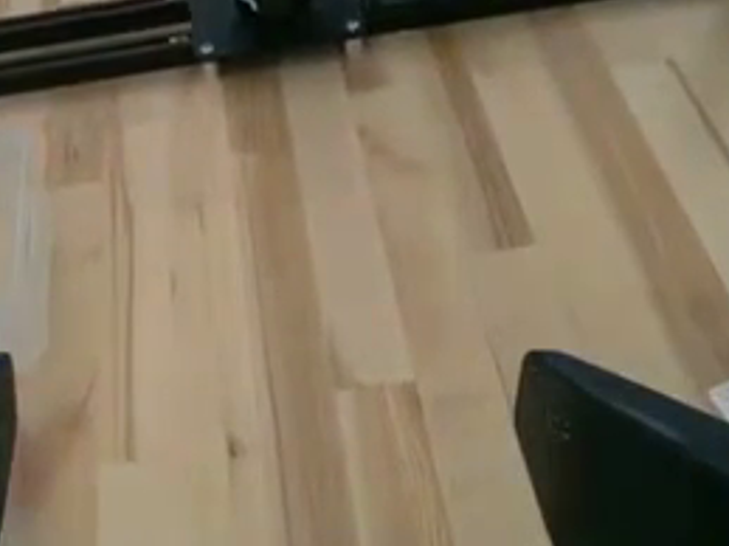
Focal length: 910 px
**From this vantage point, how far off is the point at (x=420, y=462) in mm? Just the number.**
481

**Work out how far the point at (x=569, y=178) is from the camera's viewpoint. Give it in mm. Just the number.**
597

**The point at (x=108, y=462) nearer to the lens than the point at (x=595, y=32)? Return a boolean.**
true

